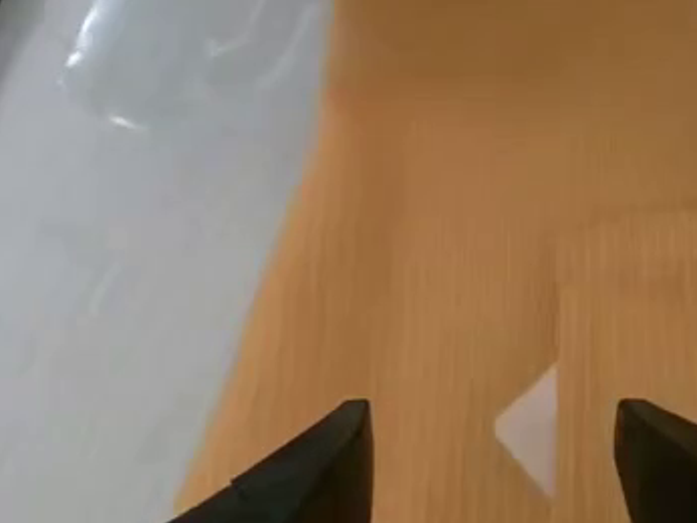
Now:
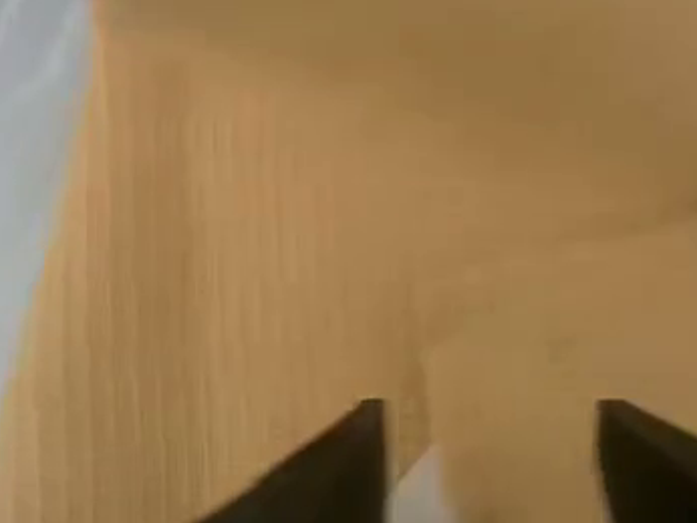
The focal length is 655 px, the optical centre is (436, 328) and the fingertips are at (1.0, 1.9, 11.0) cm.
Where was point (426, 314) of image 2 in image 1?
[564, 259]
